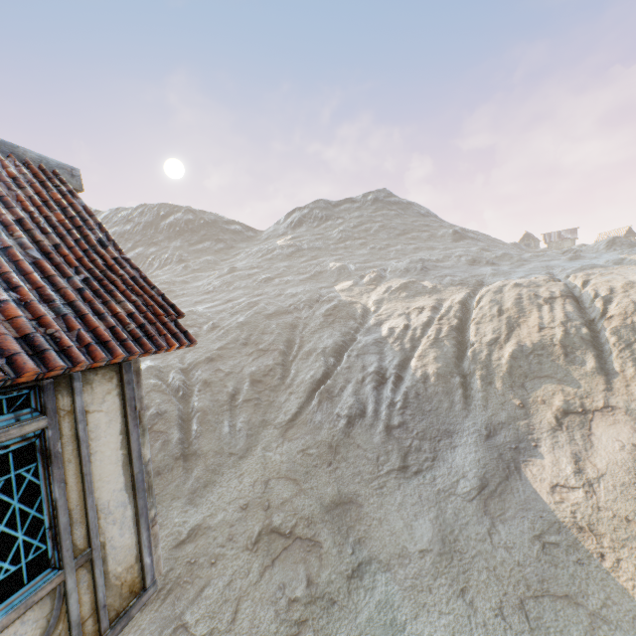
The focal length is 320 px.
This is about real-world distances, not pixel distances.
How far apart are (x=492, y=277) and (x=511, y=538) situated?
35.8 m

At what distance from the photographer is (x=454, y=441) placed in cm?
1992

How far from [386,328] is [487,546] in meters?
21.2

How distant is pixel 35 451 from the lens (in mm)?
2850

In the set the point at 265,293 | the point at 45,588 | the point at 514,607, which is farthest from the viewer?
the point at 265,293

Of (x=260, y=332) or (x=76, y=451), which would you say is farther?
(x=260, y=332)

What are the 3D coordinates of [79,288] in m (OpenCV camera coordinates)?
(-2.68, -0.33, 3.59)

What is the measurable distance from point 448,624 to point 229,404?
19.0 metres

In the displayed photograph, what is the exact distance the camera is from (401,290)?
43719 mm

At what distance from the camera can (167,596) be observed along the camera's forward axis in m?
14.0

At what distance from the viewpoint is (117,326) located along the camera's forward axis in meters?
3.53

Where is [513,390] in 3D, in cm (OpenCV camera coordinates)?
(1362, 503, 2219)

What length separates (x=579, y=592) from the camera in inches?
468

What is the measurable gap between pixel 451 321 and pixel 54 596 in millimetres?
33148

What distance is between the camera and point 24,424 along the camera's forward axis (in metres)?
2.76

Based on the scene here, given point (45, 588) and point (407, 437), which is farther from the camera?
point (407, 437)

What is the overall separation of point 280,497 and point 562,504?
14.1 m

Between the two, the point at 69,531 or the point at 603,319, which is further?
the point at 603,319

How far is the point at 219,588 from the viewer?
14.0 m

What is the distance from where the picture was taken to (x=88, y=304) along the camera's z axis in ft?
11.6

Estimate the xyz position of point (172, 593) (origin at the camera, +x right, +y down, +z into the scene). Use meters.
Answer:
(-6.46, 12.23, 14.10)

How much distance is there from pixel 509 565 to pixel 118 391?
55.5 feet

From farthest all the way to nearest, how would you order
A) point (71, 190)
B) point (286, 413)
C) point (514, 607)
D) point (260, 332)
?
point (260, 332) → point (286, 413) → point (514, 607) → point (71, 190)
